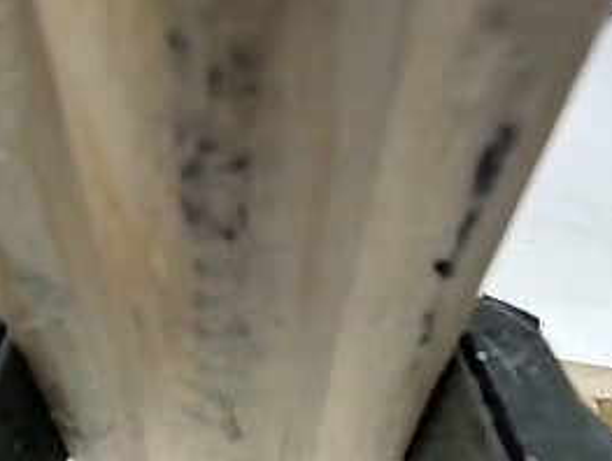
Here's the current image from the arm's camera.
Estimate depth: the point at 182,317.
around 0.068 meters
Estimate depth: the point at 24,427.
around 0.066 meters
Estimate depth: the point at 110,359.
around 0.067 meters
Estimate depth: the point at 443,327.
around 0.069 meters
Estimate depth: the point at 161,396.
around 0.070 meters
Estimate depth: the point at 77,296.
around 0.064 meters
